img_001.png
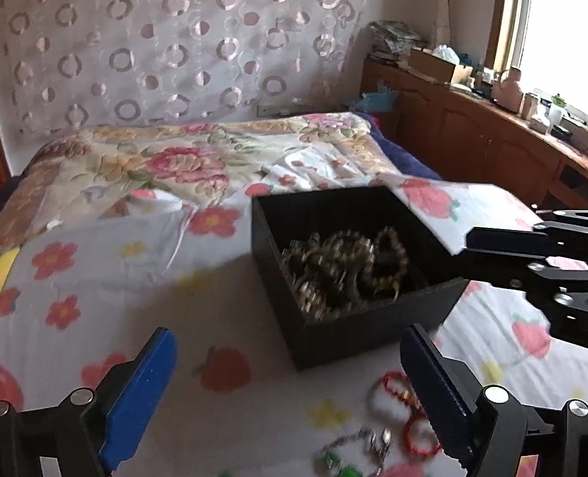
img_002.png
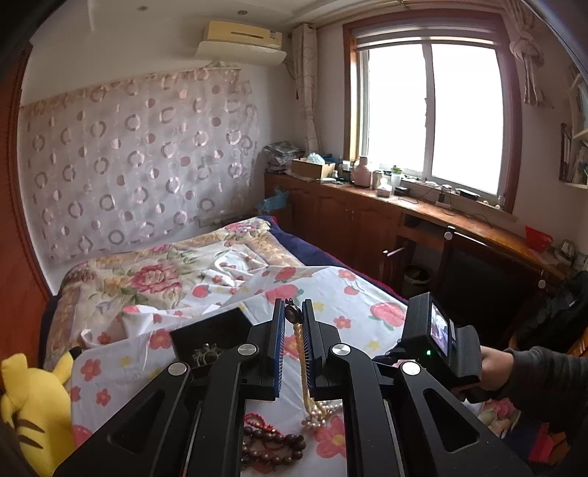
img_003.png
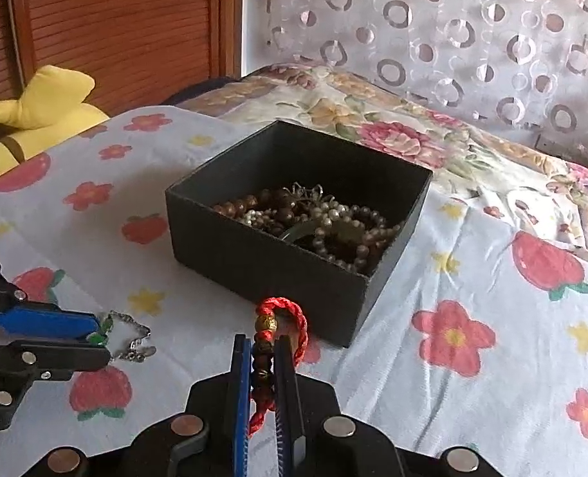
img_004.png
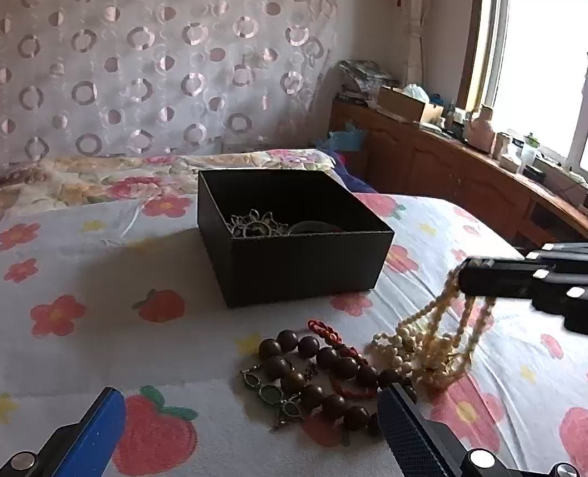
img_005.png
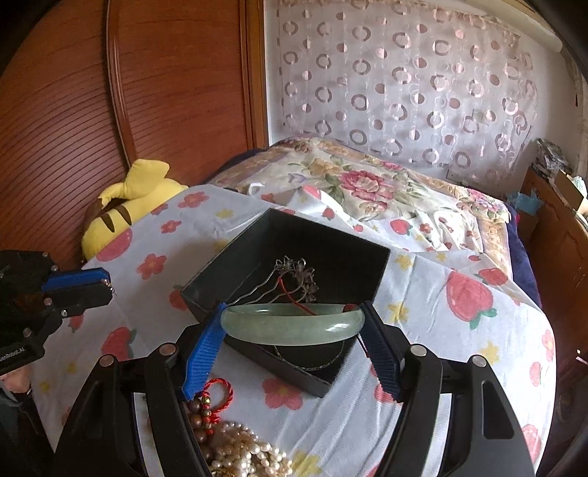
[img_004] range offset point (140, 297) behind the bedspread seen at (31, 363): 72 millimetres
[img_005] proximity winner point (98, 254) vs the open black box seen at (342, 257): the open black box seen at (342, 257)
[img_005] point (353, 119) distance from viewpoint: 1665 millimetres
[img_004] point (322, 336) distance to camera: 209 millimetres
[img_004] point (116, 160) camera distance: 1218 millimetres
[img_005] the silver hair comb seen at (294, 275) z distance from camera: 226 millimetres
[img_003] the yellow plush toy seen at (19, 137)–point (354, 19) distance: 1790 millimetres
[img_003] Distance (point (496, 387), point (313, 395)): 161 millimetres
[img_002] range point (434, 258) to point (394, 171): 736 millimetres
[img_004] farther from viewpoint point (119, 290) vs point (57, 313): point (119, 290)
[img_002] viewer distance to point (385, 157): 1786 millimetres
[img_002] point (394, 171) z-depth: 1522 millimetres
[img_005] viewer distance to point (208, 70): 730 millimetres
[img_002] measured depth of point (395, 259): 1155 millimetres
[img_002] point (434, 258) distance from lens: 1475 millimetres
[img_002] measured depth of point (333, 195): 1676 millimetres
